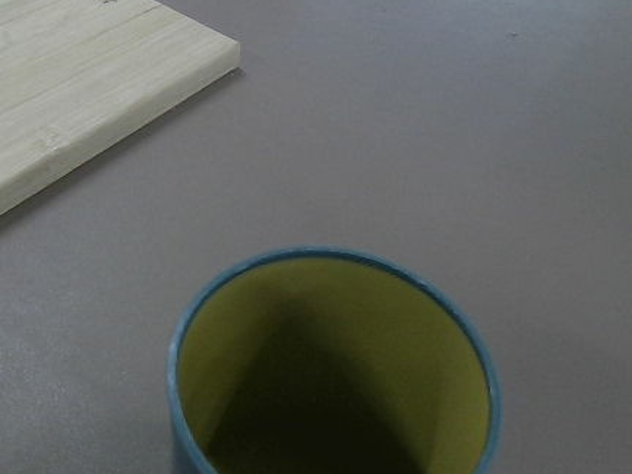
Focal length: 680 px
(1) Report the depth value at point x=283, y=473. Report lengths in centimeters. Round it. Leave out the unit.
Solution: 24
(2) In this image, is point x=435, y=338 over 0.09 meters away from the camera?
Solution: yes
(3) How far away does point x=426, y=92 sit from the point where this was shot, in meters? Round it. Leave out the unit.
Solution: 0.44
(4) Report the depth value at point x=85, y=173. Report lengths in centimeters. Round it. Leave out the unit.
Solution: 34
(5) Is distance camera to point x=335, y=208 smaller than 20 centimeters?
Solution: no
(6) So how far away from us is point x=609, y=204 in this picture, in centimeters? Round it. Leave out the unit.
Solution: 39
